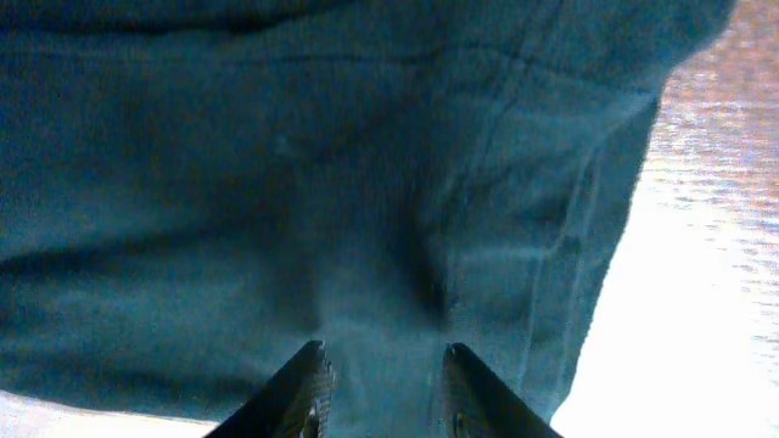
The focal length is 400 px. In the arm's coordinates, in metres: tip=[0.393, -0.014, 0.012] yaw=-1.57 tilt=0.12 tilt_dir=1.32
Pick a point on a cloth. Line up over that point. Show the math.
Cloth: pixel (334, 172)
Where the gripper would land: (392, 318)
Gap right in the image ≈ -0.016 m
Gap up in the image ≈ 0.041 m
Image right, in the arm's axes = (cos(yaw), sin(yaw)) = (cos(-1.57), sin(-1.57)) = (0.001, -1.000)
Image up, in the arm's axes = (-sin(yaw), cos(yaw)) = (1.000, 0.001)
Move = gap right × image right + gap up × image up = -0.016 × (0.001, -1.000) + 0.041 × (1.000, 0.001) = (0.041, 0.016) m
New position = tip + move = (0.393, -0.014) + (0.041, 0.016) = (0.434, 0.002) m
Distance to move = √(0.041² + 0.016²) = 0.044 m
Lined up already (within 0.02 m)? 0.044 ≥ 0.02, so no
